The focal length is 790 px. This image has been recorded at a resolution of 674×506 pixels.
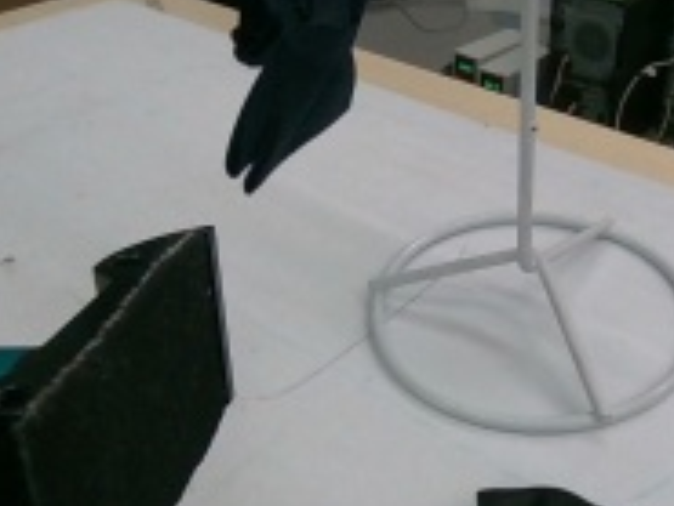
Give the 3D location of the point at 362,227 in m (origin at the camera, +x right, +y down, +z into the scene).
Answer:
(0.014, -0.013, 0.390)

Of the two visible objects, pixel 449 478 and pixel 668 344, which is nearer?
pixel 449 478

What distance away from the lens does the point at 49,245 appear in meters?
0.401

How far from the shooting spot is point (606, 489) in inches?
9.88

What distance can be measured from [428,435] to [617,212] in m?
0.168

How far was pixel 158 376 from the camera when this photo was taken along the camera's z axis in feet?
0.290

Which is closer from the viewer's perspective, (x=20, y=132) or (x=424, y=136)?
(x=424, y=136)

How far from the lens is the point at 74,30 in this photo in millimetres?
646

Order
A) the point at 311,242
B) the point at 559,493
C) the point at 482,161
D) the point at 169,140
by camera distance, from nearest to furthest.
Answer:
the point at 559,493
the point at 311,242
the point at 482,161
the point at 169,140

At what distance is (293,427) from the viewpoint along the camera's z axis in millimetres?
291

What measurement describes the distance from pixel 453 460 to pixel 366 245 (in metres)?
0.135

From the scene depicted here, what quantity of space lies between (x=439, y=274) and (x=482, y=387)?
5.6 centimetres

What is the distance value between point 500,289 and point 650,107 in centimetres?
154.5

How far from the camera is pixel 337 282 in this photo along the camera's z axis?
14.04 inches

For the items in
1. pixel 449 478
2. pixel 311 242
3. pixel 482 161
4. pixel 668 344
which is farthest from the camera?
pixel 482 161

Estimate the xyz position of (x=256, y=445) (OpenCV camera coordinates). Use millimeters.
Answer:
(-26, 67, 286)

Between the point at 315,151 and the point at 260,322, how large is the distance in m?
0.148

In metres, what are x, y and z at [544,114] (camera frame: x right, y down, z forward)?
(0.140, -0.093, 0.515)

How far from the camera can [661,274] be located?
13.25 inches

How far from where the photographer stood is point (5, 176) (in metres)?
0.463

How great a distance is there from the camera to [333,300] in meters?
0.347

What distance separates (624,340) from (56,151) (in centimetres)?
33.9

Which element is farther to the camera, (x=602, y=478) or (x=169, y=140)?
(x=169, y=140)
